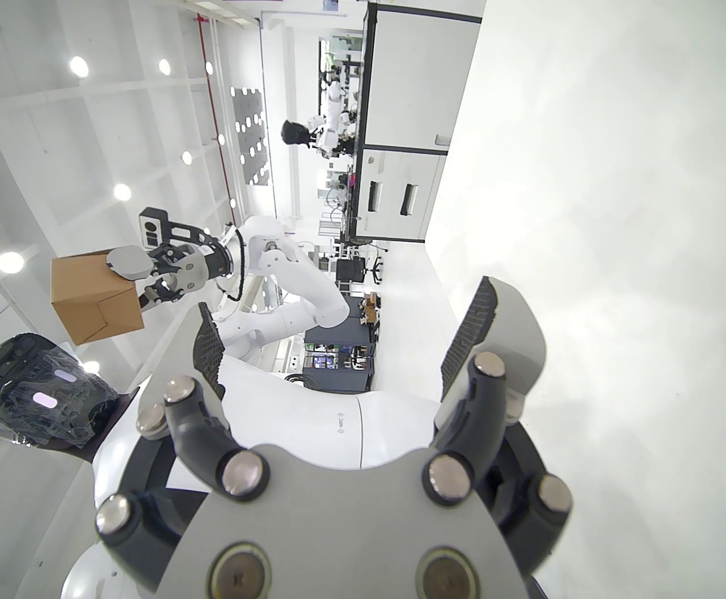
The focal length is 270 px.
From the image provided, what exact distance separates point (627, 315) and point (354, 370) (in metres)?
4.920

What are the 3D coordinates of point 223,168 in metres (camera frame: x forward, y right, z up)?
(6.081, -2.718, 2.751)

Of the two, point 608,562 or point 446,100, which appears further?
point 446,100

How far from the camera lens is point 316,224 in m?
6.679

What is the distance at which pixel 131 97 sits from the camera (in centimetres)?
402.8

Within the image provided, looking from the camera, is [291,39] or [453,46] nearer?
[453,46]

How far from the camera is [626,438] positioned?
8.58 inches

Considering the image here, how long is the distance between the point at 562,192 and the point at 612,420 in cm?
25.3

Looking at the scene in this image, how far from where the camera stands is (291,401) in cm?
52.7

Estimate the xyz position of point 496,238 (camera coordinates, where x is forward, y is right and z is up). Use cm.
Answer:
(45.7, 25.9, 9.2)

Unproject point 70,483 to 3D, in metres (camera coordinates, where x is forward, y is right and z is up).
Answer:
(3.225, -3.449, -2.406)

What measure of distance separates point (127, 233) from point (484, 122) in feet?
18.424

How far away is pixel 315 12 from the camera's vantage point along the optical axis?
5195 millimetres

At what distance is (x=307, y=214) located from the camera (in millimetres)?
6612

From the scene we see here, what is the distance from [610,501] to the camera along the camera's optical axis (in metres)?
0.223

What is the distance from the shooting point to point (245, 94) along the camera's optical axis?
19.036ft

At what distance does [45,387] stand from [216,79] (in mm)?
6962

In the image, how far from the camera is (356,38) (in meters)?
5.533

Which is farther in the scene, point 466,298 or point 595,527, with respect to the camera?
point 466,298

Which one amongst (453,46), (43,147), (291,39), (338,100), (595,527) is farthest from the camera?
(291,39)

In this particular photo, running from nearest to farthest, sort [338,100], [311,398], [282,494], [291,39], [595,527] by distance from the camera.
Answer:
[282,494], [595,527], [311,398], [338,100], [291,39]

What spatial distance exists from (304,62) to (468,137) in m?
6.942

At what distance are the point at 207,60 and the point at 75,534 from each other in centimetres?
803.5
